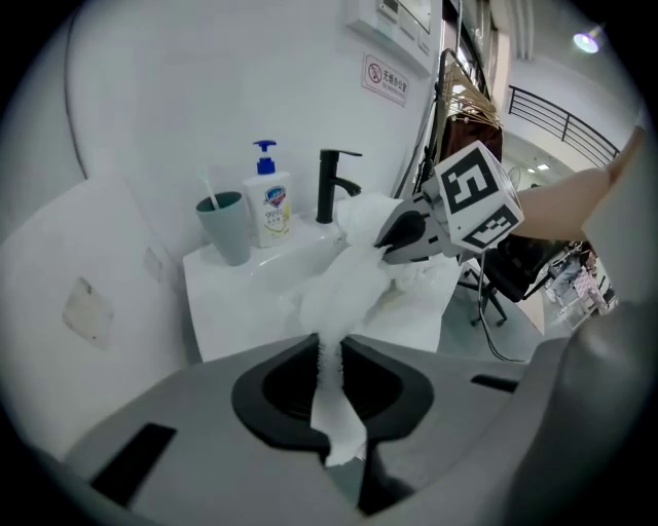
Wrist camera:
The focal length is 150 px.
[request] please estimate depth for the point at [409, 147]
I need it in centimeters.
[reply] 56.5 centimeters.
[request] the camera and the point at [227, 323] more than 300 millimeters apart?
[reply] No.
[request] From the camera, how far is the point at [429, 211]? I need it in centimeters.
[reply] 17.1 centimeters.
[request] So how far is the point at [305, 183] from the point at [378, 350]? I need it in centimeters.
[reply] 43.4 centimeters.
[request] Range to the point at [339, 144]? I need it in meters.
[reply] 0.392 meters.
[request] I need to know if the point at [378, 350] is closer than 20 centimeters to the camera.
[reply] Yes.
